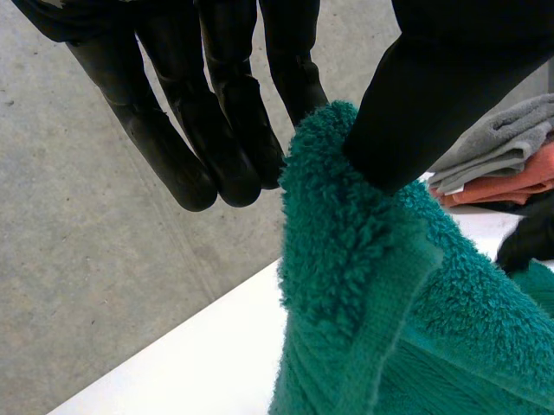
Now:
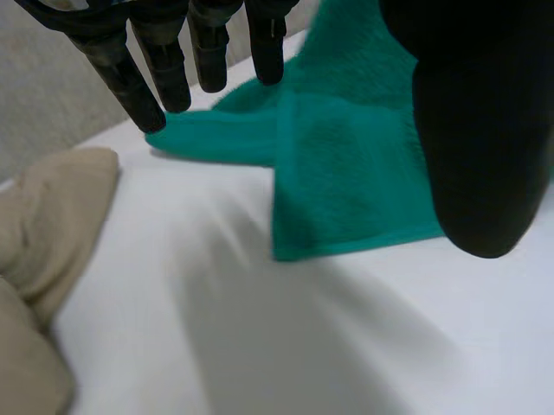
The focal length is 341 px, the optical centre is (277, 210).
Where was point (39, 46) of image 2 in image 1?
[37, 322]
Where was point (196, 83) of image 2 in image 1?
[179, 324]
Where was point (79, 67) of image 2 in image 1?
[71, 333]
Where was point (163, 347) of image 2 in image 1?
out of view
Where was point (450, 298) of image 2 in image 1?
out of view
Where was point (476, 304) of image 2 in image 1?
out of view
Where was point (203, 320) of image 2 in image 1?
out of view
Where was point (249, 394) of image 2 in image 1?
out of view
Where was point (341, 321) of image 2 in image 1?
out of view
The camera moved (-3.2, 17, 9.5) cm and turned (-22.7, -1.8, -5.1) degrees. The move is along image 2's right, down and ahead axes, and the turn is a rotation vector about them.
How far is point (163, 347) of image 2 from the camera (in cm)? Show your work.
Same point in image 1: out of view, so can't triangulate
Depth by eye ~ 19.8 cm
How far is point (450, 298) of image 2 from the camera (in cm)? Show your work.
Same point in image 1: out of view, so can't triangulate
Depth by eye ~ 17.4 cm
